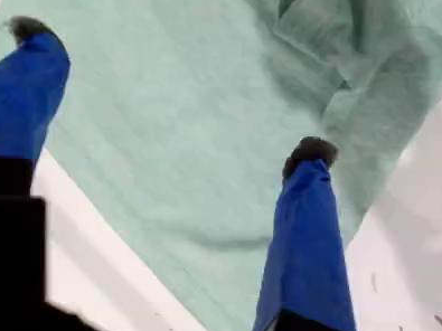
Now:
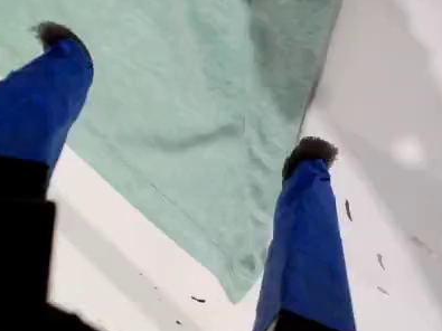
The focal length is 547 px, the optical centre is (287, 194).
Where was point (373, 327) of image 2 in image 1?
out of view
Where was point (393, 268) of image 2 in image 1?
out of view
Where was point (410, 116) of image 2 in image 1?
out of view
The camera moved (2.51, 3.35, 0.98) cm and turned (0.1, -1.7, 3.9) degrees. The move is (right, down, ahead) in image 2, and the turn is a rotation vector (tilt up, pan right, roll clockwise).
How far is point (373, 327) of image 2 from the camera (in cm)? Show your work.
In image 1: out of view, so can't triangulate
Depth ≈ 28.3 cm
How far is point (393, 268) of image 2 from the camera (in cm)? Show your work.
In image 1: out of view, so can't triangulate
Depth ≈ 26.1 cm
